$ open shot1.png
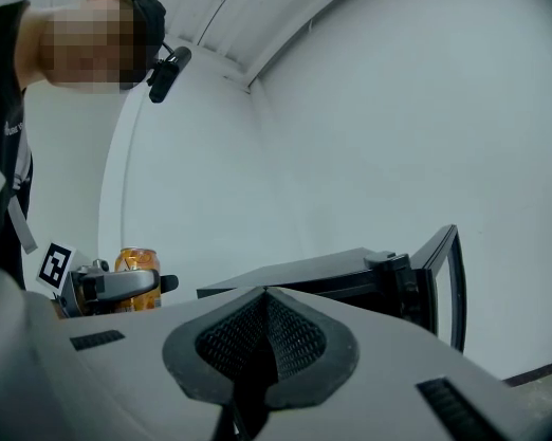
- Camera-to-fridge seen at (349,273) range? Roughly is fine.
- Approximately 22cm
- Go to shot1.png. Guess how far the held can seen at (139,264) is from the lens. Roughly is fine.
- Approximately 16cm
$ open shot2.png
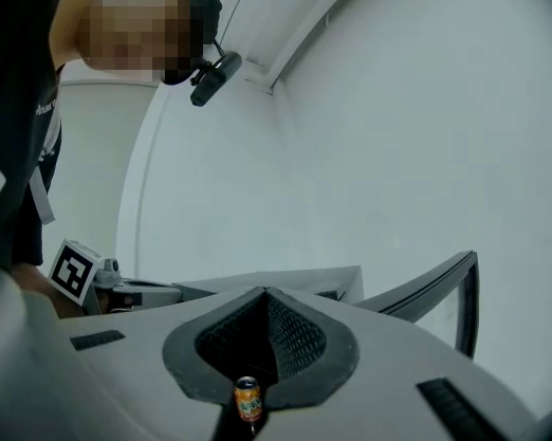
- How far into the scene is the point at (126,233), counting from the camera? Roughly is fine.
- Approximately 57cm
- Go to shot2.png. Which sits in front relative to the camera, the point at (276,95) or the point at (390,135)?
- The point at (390,135)
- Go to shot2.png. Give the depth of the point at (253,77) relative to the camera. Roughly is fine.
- Approximately 125cm
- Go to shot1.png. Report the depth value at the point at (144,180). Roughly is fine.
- Approximately 60cm
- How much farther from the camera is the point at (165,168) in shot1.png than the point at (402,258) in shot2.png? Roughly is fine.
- 10cm
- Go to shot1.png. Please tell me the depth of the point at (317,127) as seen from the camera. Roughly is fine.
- Approximately 96cm
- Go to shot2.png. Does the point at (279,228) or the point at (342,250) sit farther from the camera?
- The point at (279,228)
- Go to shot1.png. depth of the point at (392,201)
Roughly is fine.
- Approximately 71cm
